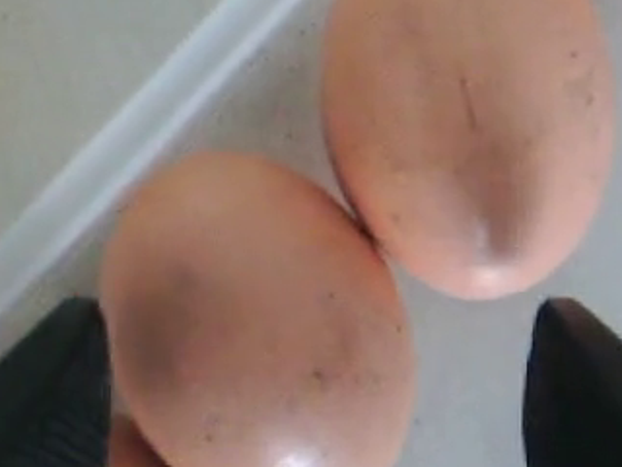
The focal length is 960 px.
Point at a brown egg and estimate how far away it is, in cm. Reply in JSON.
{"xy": [469, 82], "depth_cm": 12.5}
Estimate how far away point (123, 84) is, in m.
0.166
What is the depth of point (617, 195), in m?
0.174
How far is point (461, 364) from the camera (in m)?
0.173
